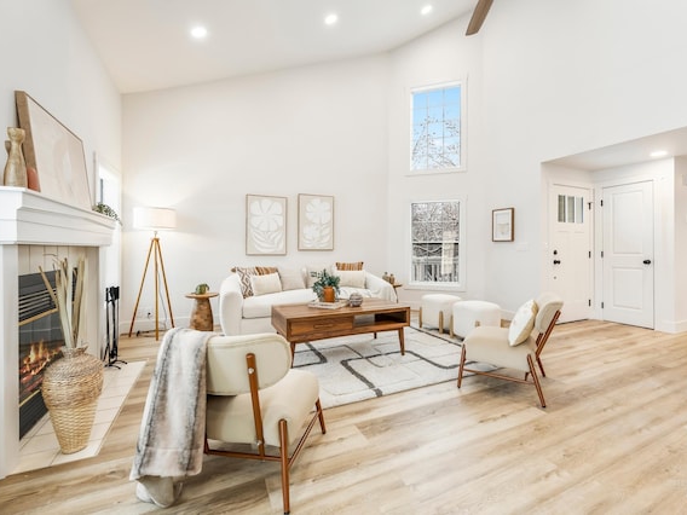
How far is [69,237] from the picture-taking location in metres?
2.14

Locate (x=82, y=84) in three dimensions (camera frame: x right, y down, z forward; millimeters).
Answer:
(-2366, -1578, 3011)

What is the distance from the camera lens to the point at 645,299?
417cm

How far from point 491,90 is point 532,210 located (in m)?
2.08

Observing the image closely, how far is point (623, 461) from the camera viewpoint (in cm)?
163

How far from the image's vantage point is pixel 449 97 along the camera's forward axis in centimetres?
545

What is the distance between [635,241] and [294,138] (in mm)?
5119

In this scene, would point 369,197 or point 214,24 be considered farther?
point 369,197

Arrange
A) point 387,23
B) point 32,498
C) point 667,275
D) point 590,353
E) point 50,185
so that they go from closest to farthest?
point 32,498 < point 50,185 < point 590,353 < point 667,275 < point 387,23

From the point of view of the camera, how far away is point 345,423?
2.03m

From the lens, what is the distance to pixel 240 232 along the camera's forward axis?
4.87 m

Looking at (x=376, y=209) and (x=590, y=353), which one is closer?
(x=590, y=353)

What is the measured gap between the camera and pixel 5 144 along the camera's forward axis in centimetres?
170

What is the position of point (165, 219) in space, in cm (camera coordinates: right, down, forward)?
(-218, -47, 403)

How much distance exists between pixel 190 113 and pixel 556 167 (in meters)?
5.20

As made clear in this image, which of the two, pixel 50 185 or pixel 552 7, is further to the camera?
pixel 552 7

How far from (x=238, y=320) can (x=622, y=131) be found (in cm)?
472

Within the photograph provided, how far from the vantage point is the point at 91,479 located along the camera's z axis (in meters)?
1.58

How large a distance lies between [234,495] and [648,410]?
8.66 feet

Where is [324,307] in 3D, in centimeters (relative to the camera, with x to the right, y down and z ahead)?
(-18, 50, 323)

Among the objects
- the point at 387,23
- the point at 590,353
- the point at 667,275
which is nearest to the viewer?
the point at 590,353

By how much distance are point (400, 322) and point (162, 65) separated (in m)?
4.10

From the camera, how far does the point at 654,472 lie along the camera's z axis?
155 cm
